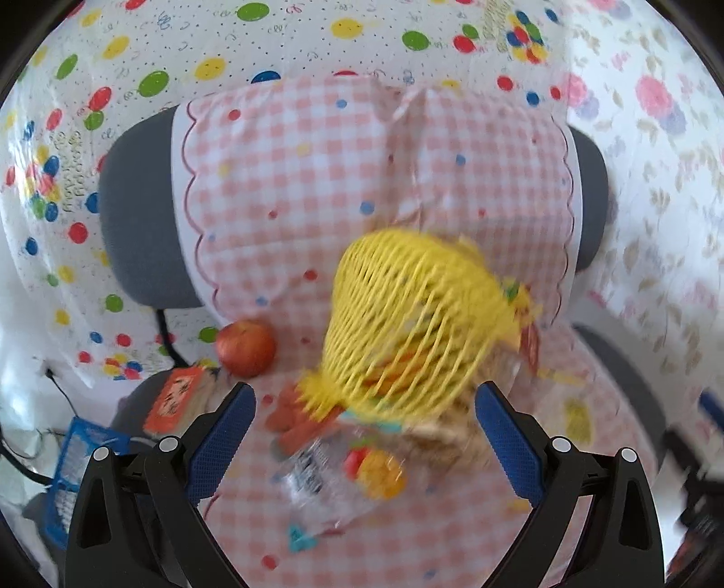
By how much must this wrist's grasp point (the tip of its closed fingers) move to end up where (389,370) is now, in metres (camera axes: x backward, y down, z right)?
(-0.056, 0.008, 0.017)

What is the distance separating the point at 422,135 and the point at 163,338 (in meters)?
0.457

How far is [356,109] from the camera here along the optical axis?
23.6 centimetres

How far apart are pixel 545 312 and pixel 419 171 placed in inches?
13.06

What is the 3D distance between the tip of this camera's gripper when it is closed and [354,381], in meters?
0.072

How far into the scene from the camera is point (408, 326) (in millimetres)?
185

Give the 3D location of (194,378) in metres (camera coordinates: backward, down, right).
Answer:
(-0.300, 0.089, -0.216)

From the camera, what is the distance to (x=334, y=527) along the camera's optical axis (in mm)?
192

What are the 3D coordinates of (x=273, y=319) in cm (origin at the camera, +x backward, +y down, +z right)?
(-35.8, 1.5, -12.1)

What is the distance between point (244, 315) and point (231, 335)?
38 millimetres

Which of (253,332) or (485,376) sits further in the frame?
(253,332)

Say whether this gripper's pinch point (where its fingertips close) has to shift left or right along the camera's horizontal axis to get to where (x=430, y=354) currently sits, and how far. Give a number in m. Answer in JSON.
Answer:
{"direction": "right", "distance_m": 0.044}

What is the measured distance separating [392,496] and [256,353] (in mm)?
234

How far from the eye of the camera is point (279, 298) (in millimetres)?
333

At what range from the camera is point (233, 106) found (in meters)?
0.229

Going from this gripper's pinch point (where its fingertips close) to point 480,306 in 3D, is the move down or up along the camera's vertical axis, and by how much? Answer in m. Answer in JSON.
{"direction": "up", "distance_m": 0.036}

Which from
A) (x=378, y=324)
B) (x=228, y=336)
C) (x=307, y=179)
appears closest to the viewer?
(x=378, y=324)

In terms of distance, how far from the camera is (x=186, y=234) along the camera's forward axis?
0.272m

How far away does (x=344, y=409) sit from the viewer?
0.235 metres

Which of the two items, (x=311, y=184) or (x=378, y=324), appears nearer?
(x=378, y=324)

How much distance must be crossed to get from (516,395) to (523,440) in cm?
29.2

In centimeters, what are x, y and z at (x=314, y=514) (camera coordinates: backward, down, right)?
(-20.3, 19.0, -4.6)

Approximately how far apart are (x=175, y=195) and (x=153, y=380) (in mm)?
262

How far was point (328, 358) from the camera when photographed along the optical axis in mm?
222

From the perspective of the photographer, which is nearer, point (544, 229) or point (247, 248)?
point (247, 248)

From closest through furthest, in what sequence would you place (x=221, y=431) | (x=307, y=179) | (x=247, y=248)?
(x=221, y=431) < (x=307, y=179) < (x=247, y=248)

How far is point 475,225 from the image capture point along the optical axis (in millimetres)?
320
